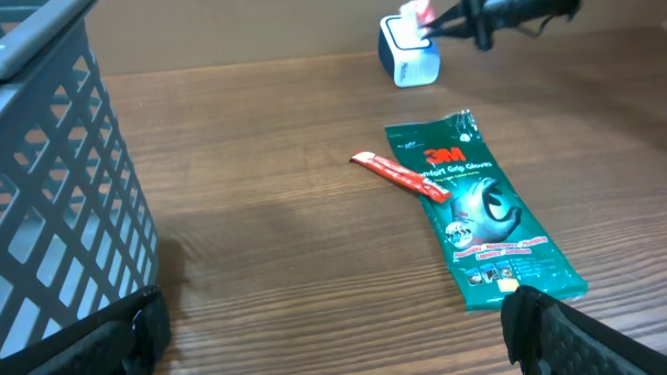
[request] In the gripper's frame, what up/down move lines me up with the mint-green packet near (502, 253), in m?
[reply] Down 0.172 m.
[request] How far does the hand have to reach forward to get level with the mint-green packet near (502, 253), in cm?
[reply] Approximately 24.2 cm.
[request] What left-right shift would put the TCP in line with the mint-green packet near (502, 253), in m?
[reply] Right 0.175 m.
